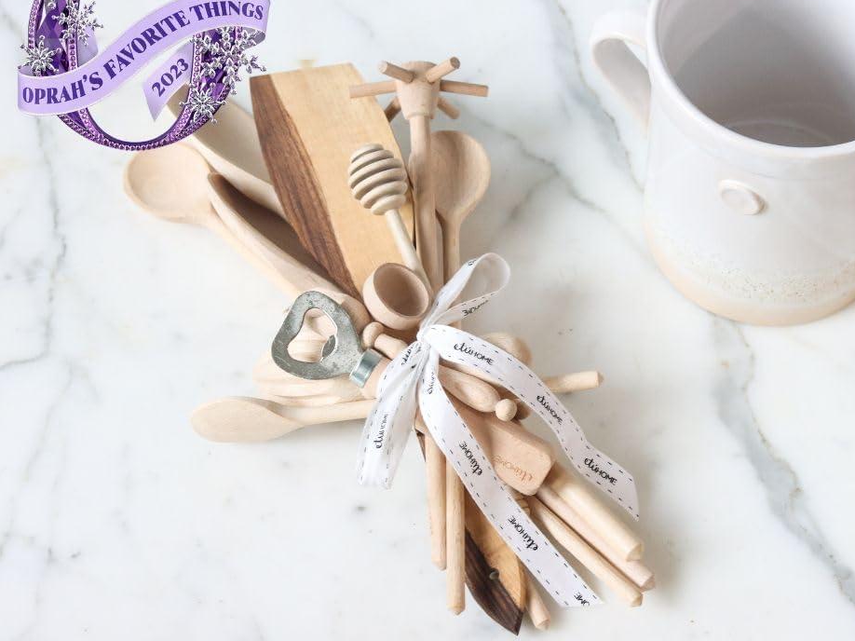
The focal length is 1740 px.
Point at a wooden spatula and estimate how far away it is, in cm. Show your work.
Position in the image: (321, 165)
Endpoints: (297, 71), (355, 294)
Span in the image = sqrt((355 - 297)^2 + (294 - 71)^2) = 230 px
Real span: about 11.0 cm
Distance = focal length * real span / span in the image = 1740 * 11.0 / 230 = 83.2 cm
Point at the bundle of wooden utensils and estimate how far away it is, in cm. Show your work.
Position in the image: (385, 290)
Endpoints: (254, 80), (631, 603)
Span in the image = sqrt((631 - 254)^2 + (603 - 80)^2) = 645 px
Real span: about 29.9 cm
Distance = focal length * real span / span in the image = 1740 * 29.9 / 645 = 80.7 cm
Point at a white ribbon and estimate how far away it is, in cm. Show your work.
Position in the image: (459, 438)
Endpoints: (419, 327), (597, 602)
Span in the image = sqrt((597 - 419)^2 + (602 - 327)^2) = 328 px
Real span: about 14.3 cm
Distance = focal length * real span / span in the image = 1740 * 14.3 / 328 = 75.9 cm
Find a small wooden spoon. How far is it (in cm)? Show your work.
Position in the image: (265, 417)
Endpoints: (190, 422), (371, 411)
Span in the image = sqrt((371 - 190)^2 + (422 - 411)^2) = 181 px
Real span: about 8.2 cm
Distance = focal length * real span / span in the image = 1740 * 8.2 / 181 = 78.8 cm
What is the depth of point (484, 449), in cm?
76.4
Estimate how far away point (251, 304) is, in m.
0.853
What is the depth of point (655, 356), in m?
0.834
